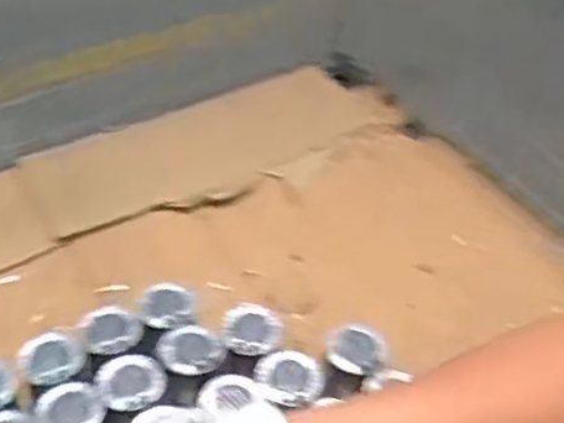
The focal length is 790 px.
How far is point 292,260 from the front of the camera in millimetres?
1390

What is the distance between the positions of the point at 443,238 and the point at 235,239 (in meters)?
0.366

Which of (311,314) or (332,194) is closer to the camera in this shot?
(311,314)

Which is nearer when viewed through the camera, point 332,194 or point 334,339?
point 334,339

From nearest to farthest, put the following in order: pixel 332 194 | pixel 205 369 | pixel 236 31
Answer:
pixel 205 369, pixel 332 194, pixel 236 31

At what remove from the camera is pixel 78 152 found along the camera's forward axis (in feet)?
5.535

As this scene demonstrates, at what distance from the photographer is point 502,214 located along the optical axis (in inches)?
57.24

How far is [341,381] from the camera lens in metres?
1.137

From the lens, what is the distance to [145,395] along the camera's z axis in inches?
42.34

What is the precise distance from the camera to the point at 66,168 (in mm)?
1703

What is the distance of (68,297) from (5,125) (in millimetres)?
459

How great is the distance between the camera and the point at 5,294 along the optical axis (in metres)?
1.293

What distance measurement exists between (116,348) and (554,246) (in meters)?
0.759

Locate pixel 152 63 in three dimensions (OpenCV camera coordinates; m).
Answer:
(-0.295, -0.337, 1.794)

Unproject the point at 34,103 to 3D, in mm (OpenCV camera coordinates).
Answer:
(-508, -223, 1592)

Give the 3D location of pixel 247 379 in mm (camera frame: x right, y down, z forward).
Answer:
(-48, 235, 1110)

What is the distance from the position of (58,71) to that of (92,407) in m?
0.830

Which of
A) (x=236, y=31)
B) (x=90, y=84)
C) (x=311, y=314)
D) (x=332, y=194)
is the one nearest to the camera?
(x=311, y=314)

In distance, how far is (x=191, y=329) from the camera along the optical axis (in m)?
1.154

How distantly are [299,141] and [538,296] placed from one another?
62.4 centimetres

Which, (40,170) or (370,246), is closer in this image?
(370,246)

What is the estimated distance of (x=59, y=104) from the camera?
163.1 cm

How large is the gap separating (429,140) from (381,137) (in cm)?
9.8
